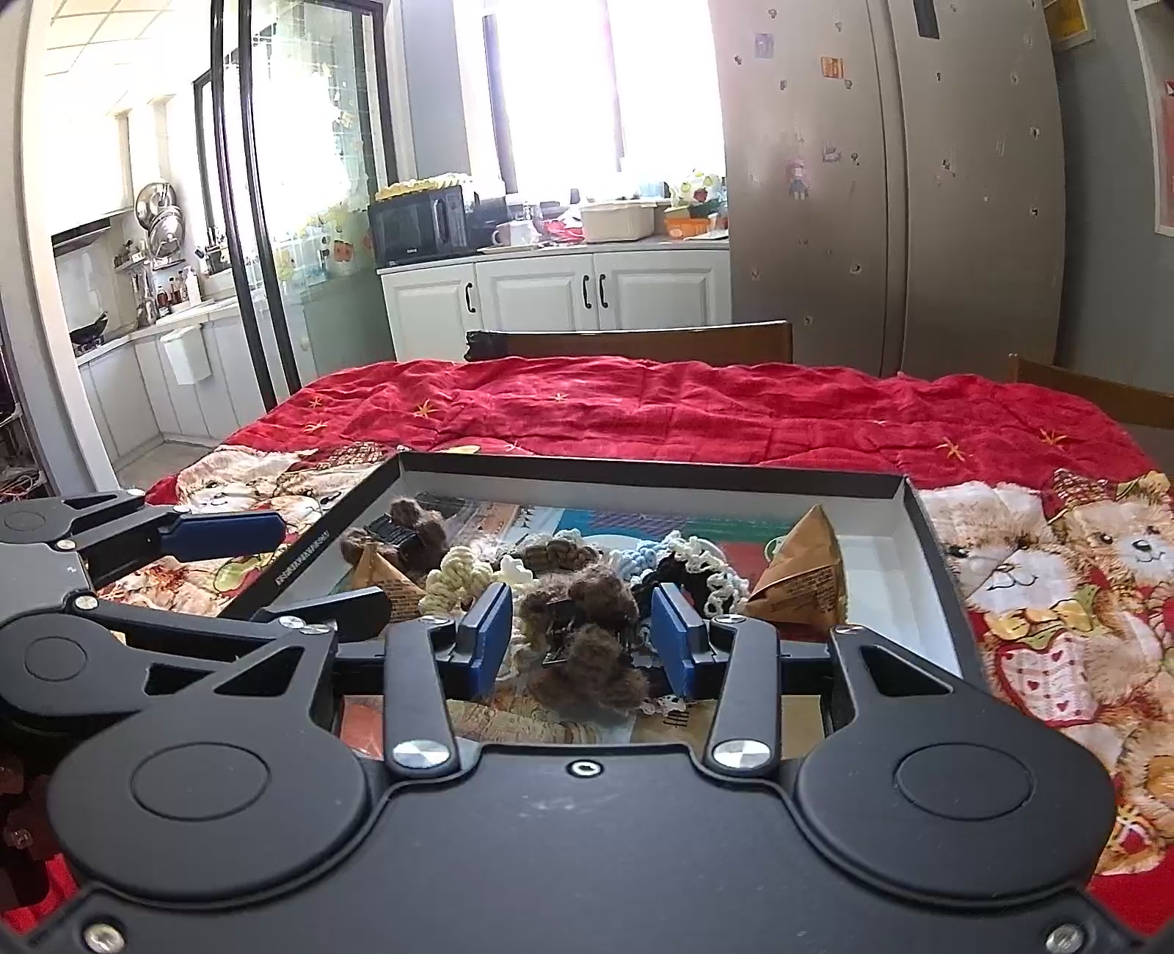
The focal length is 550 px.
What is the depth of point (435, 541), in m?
0.279
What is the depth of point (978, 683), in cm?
14.5
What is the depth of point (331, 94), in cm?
173.0
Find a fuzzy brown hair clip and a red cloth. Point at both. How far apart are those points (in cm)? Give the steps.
Fuzzy brown hair clip: at (580, 617), depth ~ 19.5 cm
Red cloth: at (955, 428), depth ~ 37.8 cm
Offset across the image ~ 32.1 cm
Depth offset = 37.8 - 19.5 = 18.3 cm
Distance = sqrt(offset across the image**2 + depth offset**2) = sqrt(32.1**2 + 18.3**2) = 36.9 cm
